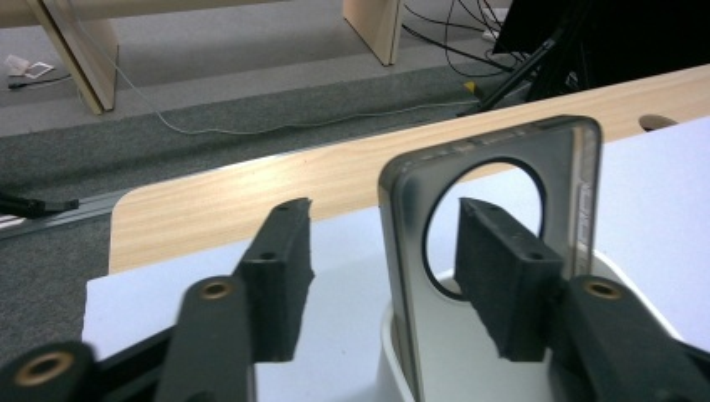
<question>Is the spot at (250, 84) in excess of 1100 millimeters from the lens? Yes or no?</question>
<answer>yes</answer>
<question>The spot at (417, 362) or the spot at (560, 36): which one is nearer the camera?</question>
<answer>spot at (417, 362)</answer>
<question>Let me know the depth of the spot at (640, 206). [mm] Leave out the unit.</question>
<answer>294</answer>
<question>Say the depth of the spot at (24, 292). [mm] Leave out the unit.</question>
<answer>977</answer>
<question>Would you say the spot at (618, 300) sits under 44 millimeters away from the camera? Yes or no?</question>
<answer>no</answer>
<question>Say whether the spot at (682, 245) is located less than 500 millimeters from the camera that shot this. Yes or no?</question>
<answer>yes</answer>
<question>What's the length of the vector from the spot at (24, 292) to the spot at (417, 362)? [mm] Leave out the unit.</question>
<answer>1271</answer>
